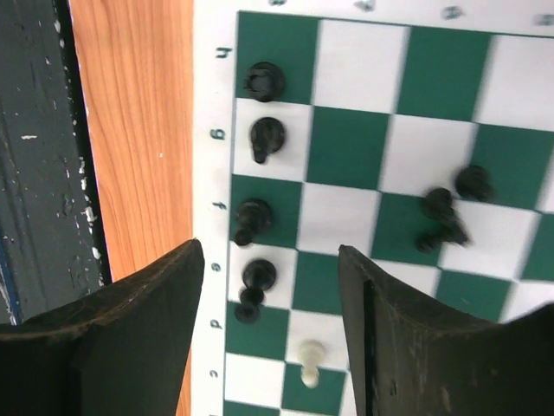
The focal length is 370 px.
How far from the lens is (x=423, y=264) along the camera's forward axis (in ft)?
0.623

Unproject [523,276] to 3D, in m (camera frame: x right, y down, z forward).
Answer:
(0.125, 0.034, 0.185)

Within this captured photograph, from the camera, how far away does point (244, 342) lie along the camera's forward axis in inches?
8.71

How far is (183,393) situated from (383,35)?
236mm

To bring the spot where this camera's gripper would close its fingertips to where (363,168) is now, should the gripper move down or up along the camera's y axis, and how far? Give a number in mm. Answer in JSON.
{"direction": "up", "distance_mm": 36}

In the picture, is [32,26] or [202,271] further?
[32,26]

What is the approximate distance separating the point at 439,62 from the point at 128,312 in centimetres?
15.5

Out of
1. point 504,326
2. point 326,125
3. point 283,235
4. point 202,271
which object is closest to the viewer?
point 504,326

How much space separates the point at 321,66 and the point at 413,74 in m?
0.041

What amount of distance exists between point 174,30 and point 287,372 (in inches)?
7.71

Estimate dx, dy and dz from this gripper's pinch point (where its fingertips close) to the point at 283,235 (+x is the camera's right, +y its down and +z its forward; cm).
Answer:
(0.7, -0.3, 4.6)

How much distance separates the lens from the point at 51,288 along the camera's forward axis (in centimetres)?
22.9

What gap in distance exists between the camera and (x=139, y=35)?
0.569ft

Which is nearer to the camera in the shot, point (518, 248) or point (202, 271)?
point (202, 271)

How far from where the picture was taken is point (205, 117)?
0.592 feet

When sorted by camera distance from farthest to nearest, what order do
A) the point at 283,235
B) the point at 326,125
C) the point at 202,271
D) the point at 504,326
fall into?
the point at 283,235 → the point at 326,125 → the point at 202,271 → the point at 504,326

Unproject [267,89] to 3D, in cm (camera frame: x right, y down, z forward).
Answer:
(-0.4, -4.8, 14.9)

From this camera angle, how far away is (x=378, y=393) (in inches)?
3.36

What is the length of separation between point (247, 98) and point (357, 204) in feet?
0.242

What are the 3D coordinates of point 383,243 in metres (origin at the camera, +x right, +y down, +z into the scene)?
(0.055, 0.018, 0.189)

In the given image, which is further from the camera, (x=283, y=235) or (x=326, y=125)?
(x=283, y=235)

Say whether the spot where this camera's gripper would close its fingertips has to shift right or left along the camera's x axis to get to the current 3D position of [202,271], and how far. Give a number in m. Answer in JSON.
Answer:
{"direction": "left", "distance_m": 0.027}

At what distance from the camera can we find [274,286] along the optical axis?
20.6cm

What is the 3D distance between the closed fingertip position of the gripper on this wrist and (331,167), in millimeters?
56

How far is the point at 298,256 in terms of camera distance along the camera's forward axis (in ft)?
0.650

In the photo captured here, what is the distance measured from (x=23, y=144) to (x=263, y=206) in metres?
0.133

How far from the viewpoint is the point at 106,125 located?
0.190 m
